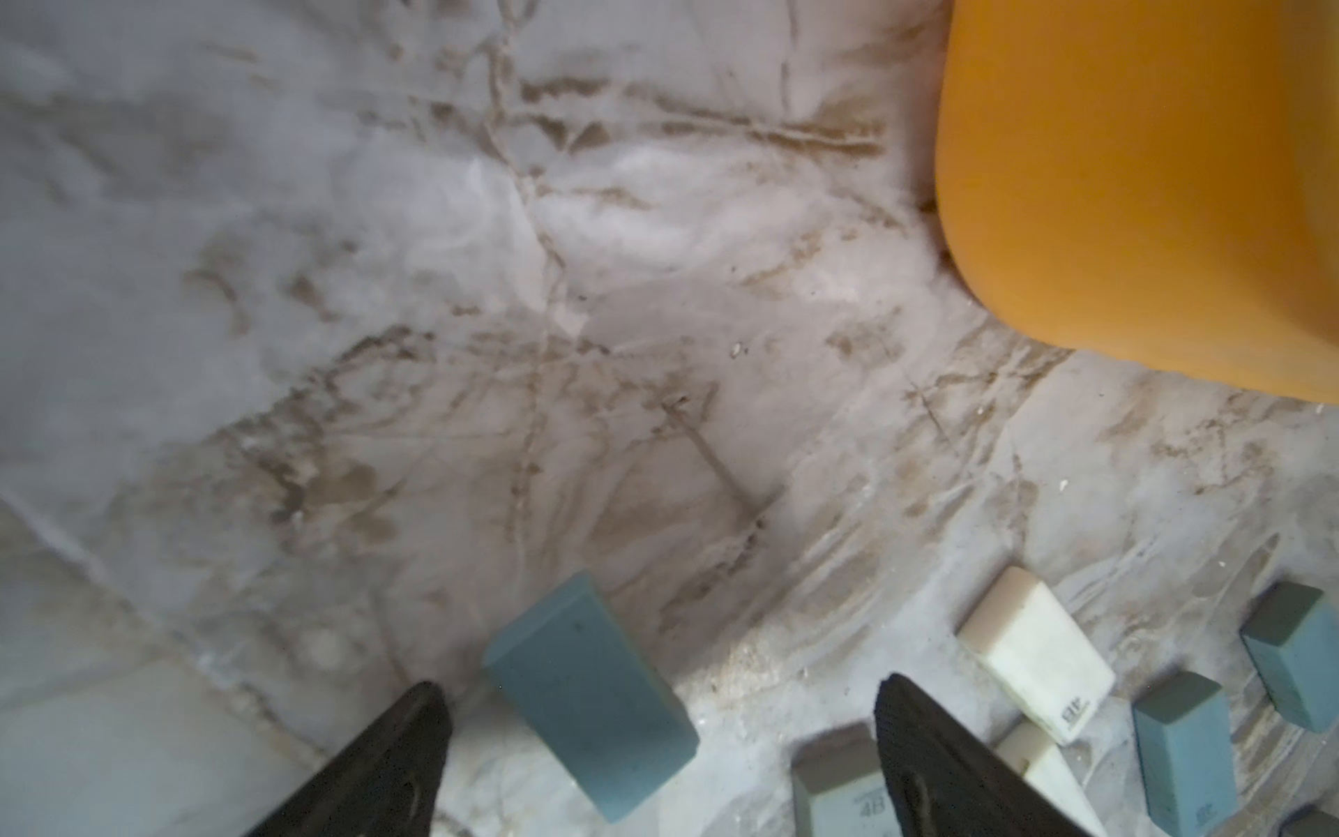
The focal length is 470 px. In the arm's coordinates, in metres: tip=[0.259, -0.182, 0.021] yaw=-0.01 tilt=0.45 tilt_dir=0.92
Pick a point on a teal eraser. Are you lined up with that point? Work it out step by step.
Teal eraser: pixel (588, 690)
Going straight down, the gripper lands at: (660, 696)
Error right in the picture ≈ -0.015 m
Error up in the picture ≈ 0.004 m
Picture right, in the arm's axes = (cos(yaw), sin(yaw)) = (cos(-0.01), sin(-0.01)) = (1.000, -0.010)
Picture up, in the arm's axes = (-sin(yaw), cos(yaw)) = (0.010, 1.000)
Move = error right * picture right + error up * picture up = -0.015 * (1.000, -0.010) + 0.004 * (0.010, 1.000) = (-0.015, 0.004) m
New position = tip + move = (0.259, -0.182) + (-0.015, 0.004) = (0.244, -0.178) m
Distance to move = sqrt((-0.015)^2 + 0.004^2) = 0.016 m
Lined up (within 0.02 m)? 0.016 < 0.02, so yes
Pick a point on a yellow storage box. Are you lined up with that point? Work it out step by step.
Yellow storage box: pixel (1160, 181)
Going straight down, the gripper lands at: (660, 696)
Error right in the picture ≈ 0.061 m
Error up in the picture ≈ 0.086 m
Picture right, in the arm's axes = (cos(yaw), sin(yaw)) = (cos(-0.01), sin(-0.01)) = (1.000, -0.010)
Picture up, in the arm's axes = (-sin(yaw), cos(yaw)) = (0.010, 1.000)
Move = error right * picture right + error up * picture up = 0.061 * (1.000, -0.010) + 0.086 * (0.010, 1.000) = (0.062, 0.085) m
New position = tip + move = (0.259, -0.182) + (0.062, 0.085) = (0.321, -0.097) m
Distance to move = sqrt(0.062^2 + 0.085^2) = 0.105 m
Lined up (within 0.02 m)? 0.105 >= 0.02, so no
